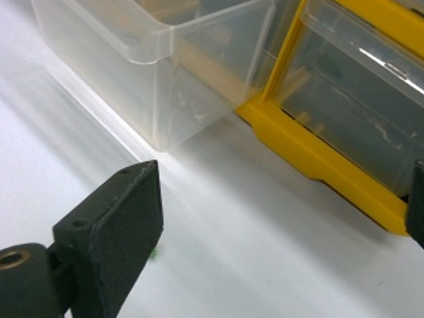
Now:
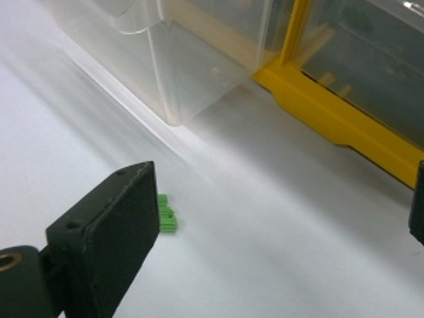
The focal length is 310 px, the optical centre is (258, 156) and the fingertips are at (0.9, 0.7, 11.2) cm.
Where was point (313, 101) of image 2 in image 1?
[291, 137]
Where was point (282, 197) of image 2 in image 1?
[260, 226]
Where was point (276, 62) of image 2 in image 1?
[258, 98]
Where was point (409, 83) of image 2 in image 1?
[373, 127]
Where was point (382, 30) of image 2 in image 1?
[349, 77]
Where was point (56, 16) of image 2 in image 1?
[44, 33]
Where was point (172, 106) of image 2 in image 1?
[163, 132]
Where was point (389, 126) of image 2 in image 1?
[357, 164]
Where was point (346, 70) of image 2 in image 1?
[320, 111]
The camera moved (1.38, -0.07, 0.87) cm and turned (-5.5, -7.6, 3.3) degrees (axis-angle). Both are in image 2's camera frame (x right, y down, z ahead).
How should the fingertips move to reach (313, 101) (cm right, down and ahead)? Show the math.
In image 1: (291, 137)
Lens distortion: small
Corrected for the turn = (291, 137) rotated by (5.5, 7.6, -3.3) degrees = (332, 103)
Shift in x = 332 - 313 = 19 px
Pixels from centre = 332 - 258 = 74 px
Depth = (focal length * move right - pixels from centre * move ahead) / shift = (310 * 1.38 - 74 * 0.87) / 19 = (427.8 - 64.38) / 19 = 363.42 / 19 = 19.1 cm
Right of the camera = (x - centre x) * depth / focal length = (313 - 258) * 19.1 / 310 = 3.4 cm
Down from the camera = (y - centre y) * depth / focal length = (101 - 156) * 19.1 / 310 = -3.4 cm
Offset = (right, down, depth) - fingertips = (3.4, -3.4, 19.1) - (0.9, 0.7, 11.2) = (2.5, -4.1, 7.9) cm
Is that point where the fingertips would close? no
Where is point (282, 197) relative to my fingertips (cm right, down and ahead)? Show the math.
In image 1: (260, 226)
Lens distortion: small
Corrected for the turn = (260, 226) rotated by (5.5, 7.6, -3.3) degrees = (304, 194)
Shift in x = 304 - 282 = 22 px
Pixels from centre = 304 - 258 = 46 px
Depth = (focal length * move right - pixels from centre * move ahead) / shift = (310 * 1.38 - 46 * 0.87) / 22 = (427.8 - 40.02) / 22 = 387.78 / 22 = 17.6 cm
Right of the camera = (x - centre x) * depth / focal length = (282 - 258) * 17.6 / 310 = 1.4 cm
Down from the camera = (y - centre y) * depth / focal length = (197 - 156) * 17.6 / 310 = 2.3 cm
Offset = (right, down, depth) - fingertips = (1.4, 2.3, 17.6) - (0.9, 0.7, 11.2) = (0.5, 1.6, 6.4) cm
Is that point where the fingertips would close? no
